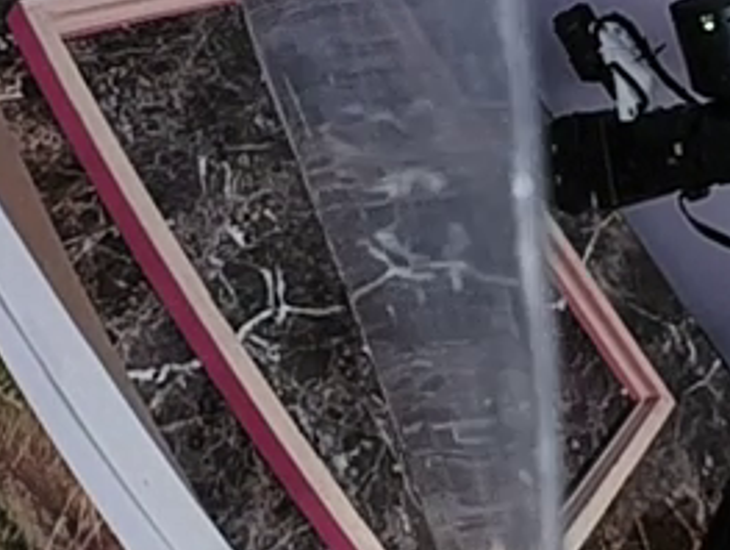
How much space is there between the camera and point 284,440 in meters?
0.472

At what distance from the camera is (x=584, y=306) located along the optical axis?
0.708 m

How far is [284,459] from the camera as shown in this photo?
47.4cm

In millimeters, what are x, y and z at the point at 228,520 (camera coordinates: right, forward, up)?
(-67, 452, -119)

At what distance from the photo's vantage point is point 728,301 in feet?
2.842

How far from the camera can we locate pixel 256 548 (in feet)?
1.492

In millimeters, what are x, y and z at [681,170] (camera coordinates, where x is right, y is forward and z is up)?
(202, 585, 65)

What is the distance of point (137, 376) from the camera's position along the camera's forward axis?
45.7 cm

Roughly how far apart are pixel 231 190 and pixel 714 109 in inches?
11.82

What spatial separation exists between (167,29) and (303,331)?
20.2 cm

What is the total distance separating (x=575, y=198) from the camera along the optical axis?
61.6 centimetres

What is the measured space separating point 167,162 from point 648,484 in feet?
1.340

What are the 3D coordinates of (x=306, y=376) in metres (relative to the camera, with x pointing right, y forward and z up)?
(-0.032, 0.524, -0.056)

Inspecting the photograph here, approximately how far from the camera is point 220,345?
47.2 cm

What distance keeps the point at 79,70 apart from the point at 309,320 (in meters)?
0.190

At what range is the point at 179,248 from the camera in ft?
1.571
